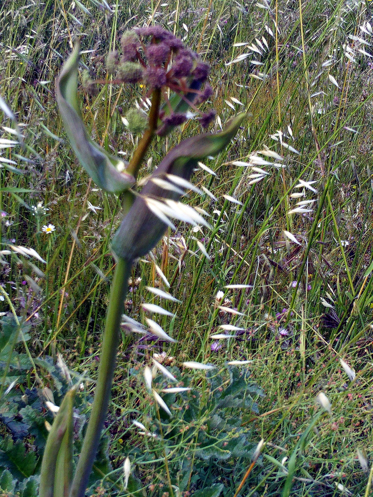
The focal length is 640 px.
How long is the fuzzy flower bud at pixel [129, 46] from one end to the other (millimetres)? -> 19
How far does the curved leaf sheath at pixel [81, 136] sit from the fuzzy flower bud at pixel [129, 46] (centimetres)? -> 6.6
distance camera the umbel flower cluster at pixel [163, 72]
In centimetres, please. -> 39.7
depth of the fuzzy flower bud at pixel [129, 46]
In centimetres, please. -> 41.6
